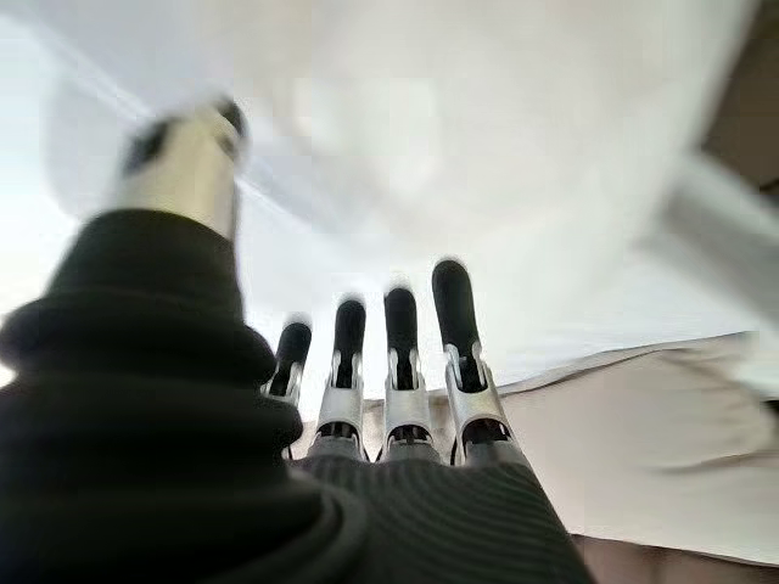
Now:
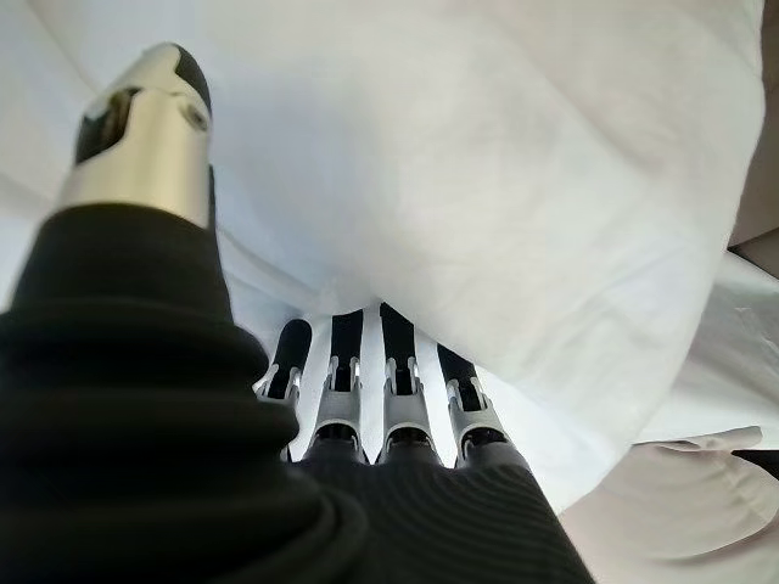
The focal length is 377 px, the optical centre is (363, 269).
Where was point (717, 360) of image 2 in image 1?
[719, 266]
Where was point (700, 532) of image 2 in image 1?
[693, 439]
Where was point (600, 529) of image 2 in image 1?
[601, 432]
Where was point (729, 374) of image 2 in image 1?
[728, 279]
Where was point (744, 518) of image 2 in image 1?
[736, 437]
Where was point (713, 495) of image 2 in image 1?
[709, 408]
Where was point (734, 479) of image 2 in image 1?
[730, 401]
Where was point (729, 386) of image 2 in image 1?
[727, 287]
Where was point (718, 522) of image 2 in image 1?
[711, 434]
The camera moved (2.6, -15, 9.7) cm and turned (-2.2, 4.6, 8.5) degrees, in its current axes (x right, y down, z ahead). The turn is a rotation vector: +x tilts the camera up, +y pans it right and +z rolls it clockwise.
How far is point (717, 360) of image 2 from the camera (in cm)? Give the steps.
In image 1: (719, 266)
Lens distortion: too large to triangulate
Estimated depth ≈ 33.8 cm
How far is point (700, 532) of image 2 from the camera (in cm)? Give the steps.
In image 1: (693, 439)
Lens distortion: too large to triangulate
Estimated depth ≈ 41.4 cm
